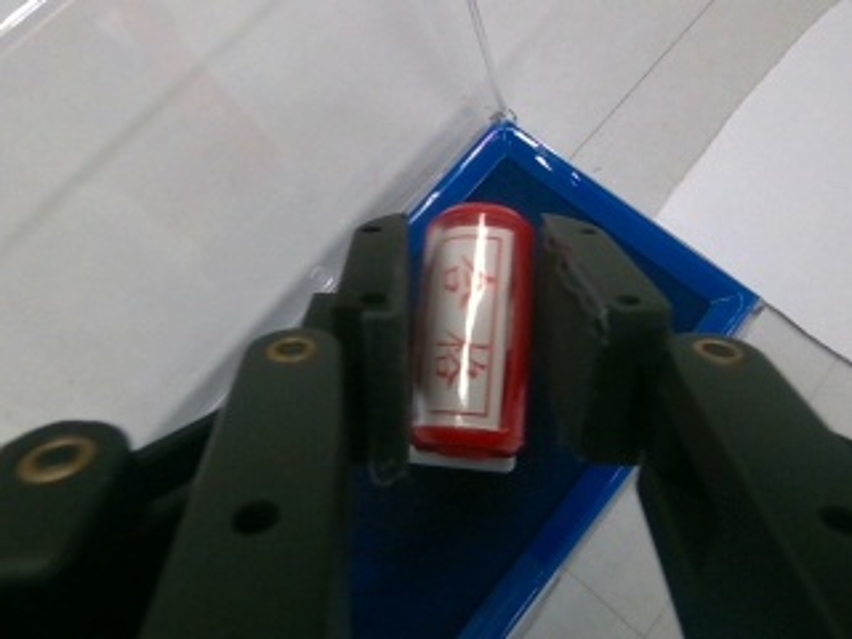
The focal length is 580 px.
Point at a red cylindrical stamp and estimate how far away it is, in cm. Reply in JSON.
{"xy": [475, 304], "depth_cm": 10.5}
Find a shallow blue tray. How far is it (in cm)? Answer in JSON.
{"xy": [467, 536], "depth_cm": 13.0}
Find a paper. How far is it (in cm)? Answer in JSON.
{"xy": [834, 198], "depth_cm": 16.5}
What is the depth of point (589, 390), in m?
0.085
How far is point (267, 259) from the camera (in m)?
0.167
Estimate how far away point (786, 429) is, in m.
0.063
